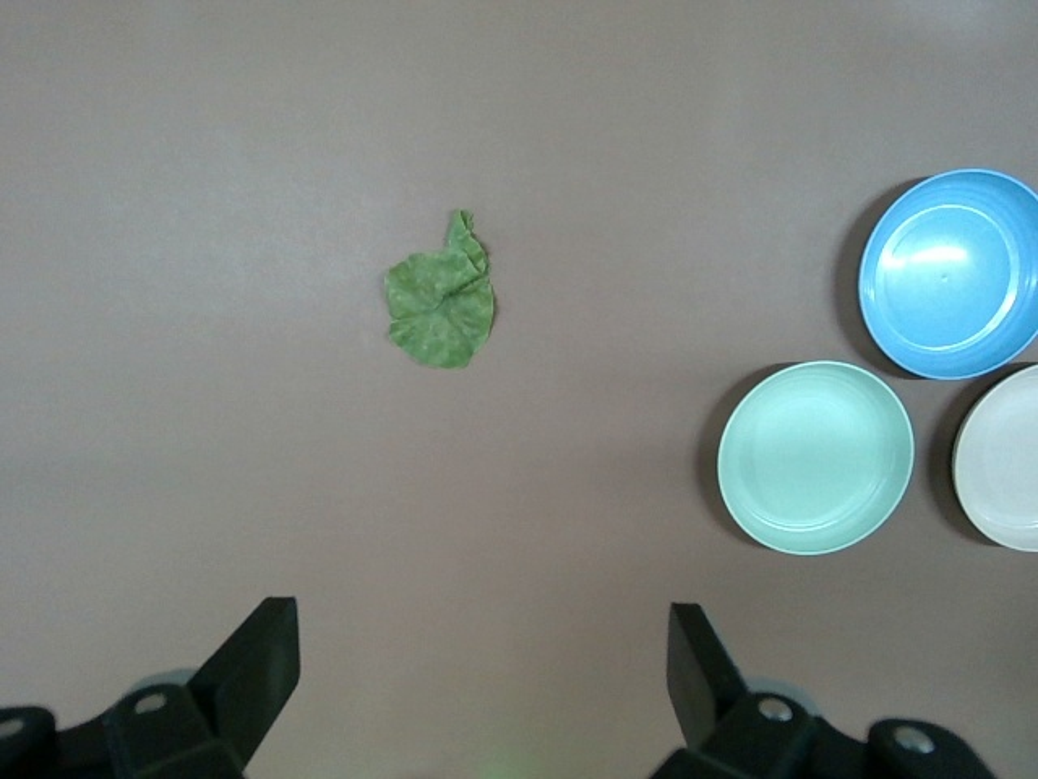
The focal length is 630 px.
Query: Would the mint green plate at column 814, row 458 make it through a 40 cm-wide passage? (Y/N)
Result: Y
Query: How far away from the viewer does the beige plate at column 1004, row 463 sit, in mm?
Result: approximately 639 mm
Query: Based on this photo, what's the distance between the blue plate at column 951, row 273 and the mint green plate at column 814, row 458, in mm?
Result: approximately 222 mm
